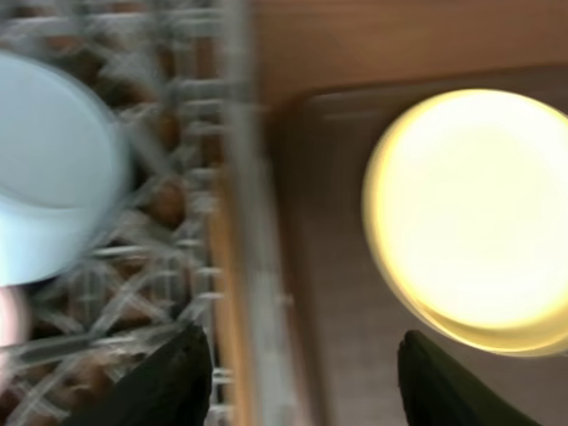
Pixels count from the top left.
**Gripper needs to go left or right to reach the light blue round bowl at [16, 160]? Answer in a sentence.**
To center on the light blue round bowl at [16, 160], the arm must translate left.

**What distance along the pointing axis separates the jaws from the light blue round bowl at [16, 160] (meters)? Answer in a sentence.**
The approach depth from the fingertips to the light blue round bowl at [16, 160] is about 0.090 m.

